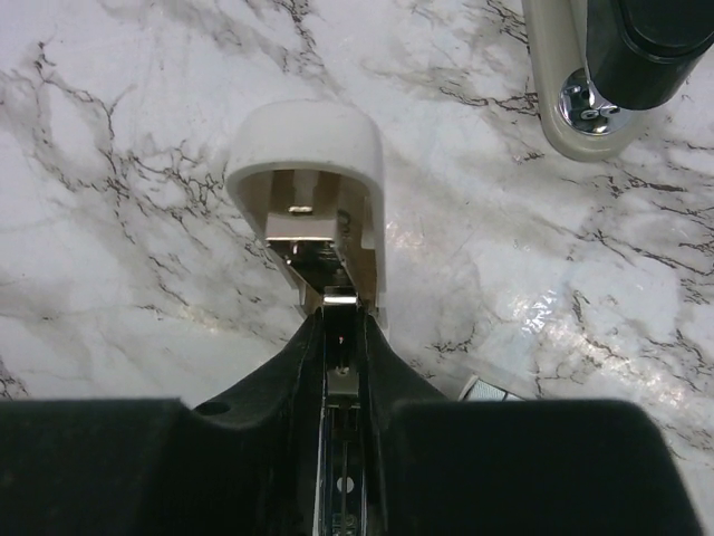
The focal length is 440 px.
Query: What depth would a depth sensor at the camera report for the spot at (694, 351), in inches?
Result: That's 6.5 inches.
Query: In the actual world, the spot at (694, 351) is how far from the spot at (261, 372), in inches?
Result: 6.5 inches
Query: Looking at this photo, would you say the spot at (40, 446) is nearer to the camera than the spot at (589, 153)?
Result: yep
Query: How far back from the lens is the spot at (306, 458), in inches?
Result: The spot at (306, 458) sits about 3.6 inches away.
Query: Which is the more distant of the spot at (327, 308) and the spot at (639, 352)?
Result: The spot at (639, 352) is more distant.
